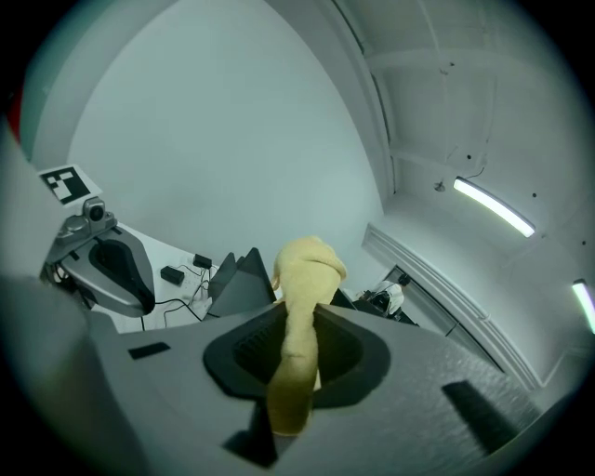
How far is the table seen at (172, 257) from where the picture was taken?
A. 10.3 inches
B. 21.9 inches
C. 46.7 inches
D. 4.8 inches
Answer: B. 21.9 inches
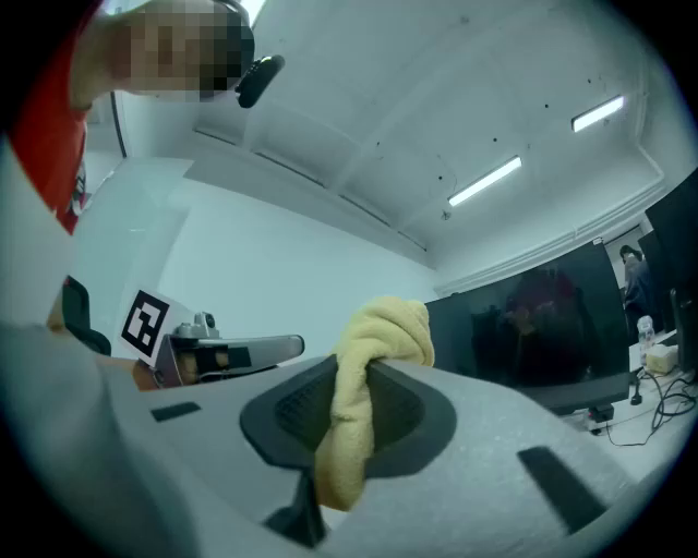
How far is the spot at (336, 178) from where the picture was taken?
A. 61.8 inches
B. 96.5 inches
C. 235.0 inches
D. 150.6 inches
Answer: B. 96.5 inches
